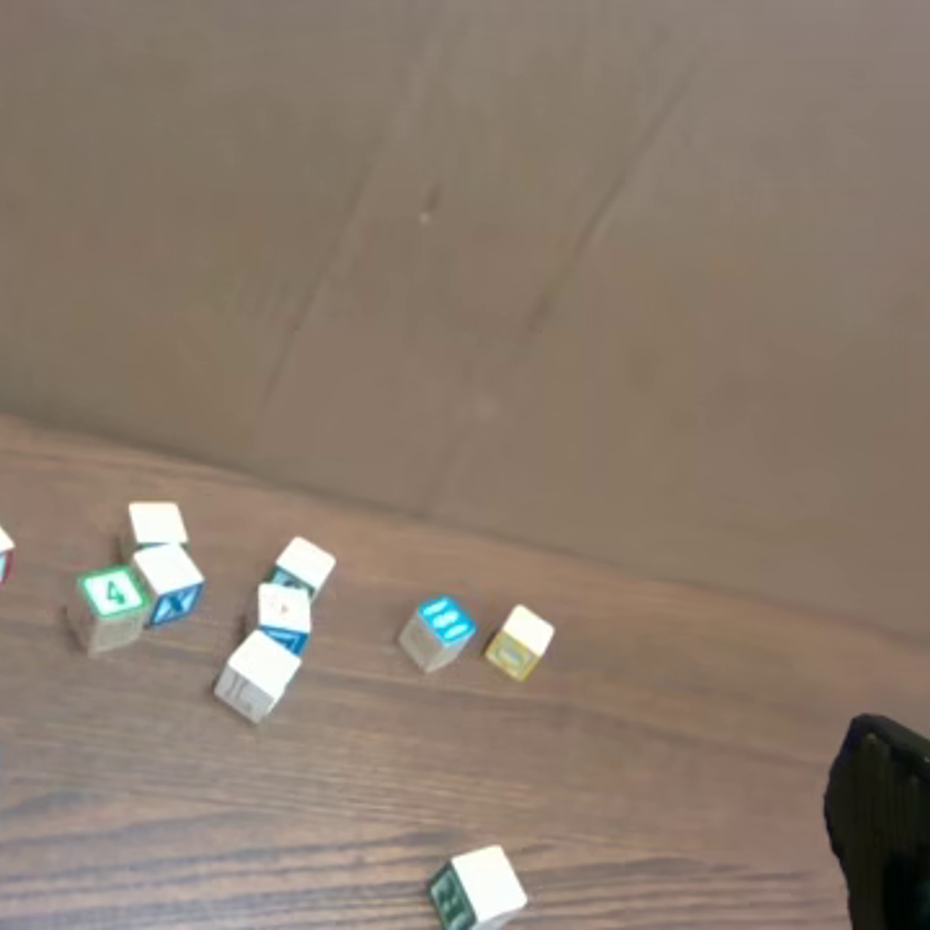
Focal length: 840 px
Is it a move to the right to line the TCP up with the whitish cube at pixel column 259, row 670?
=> No
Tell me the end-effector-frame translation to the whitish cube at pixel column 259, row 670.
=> 6.4 cm to the left, 21.9 cm down, 27.9 cm forward
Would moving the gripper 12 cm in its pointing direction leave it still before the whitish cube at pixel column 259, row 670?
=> Yes
